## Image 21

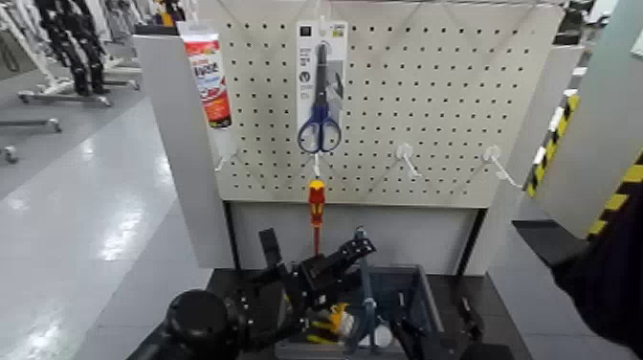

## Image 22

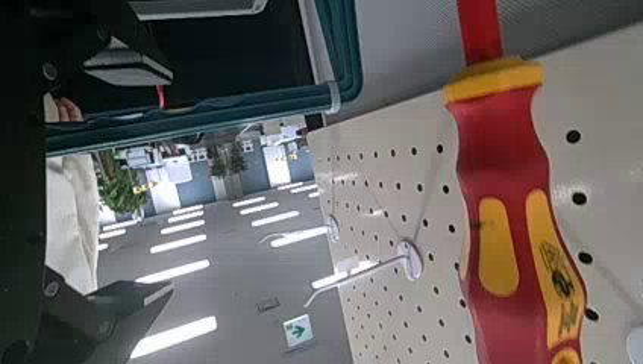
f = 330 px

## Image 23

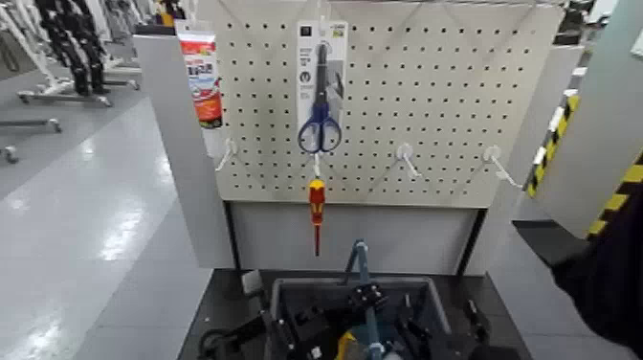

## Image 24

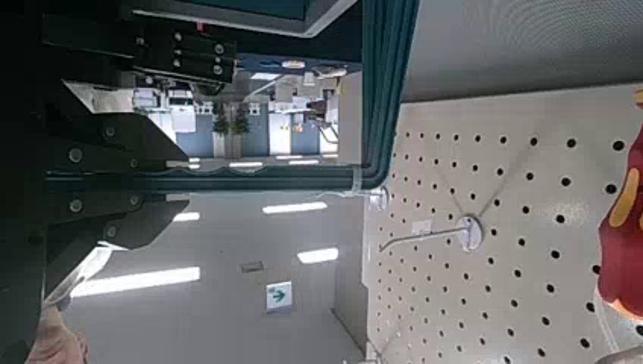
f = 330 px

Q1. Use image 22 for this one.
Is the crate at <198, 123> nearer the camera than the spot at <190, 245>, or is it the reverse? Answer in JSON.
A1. {"result": "crate at <198, 123>"}

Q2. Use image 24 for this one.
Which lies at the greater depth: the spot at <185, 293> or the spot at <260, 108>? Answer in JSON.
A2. {"result": "spot at <260, 108>"}

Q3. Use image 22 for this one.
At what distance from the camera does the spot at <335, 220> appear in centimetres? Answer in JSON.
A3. {"result_cm": 44.3}

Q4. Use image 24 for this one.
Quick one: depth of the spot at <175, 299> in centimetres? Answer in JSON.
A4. {"result_cm": 311.0}

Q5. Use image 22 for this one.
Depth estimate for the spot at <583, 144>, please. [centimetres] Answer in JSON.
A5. {"result_cm": 14.4}

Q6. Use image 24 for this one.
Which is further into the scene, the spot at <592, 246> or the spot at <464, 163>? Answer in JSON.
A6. {"result": "spot at <464, 163>"}

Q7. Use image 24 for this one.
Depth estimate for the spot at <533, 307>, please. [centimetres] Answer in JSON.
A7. {"result_cm": 27.5}

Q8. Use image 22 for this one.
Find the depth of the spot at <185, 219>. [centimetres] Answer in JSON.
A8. {"result_cm": 594.3}

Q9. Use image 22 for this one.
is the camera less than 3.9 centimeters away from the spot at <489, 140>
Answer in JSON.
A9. {"result": false}

